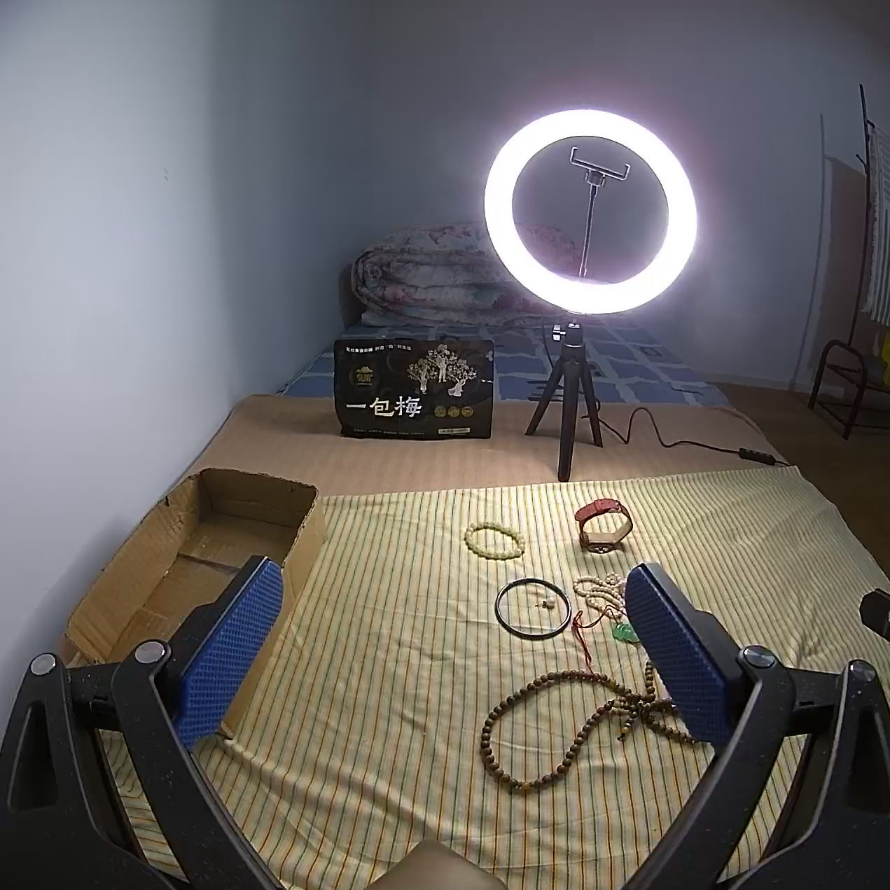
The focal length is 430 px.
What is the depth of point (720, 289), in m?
1.586
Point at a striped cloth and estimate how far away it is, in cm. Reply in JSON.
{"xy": [352, 763], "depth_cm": 23.6}
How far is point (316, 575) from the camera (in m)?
0.397
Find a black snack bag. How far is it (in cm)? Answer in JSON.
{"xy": [395, 386], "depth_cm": 62.0}
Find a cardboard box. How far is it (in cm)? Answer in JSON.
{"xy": [220, 517], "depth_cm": 44.7}
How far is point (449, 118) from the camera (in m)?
1.310
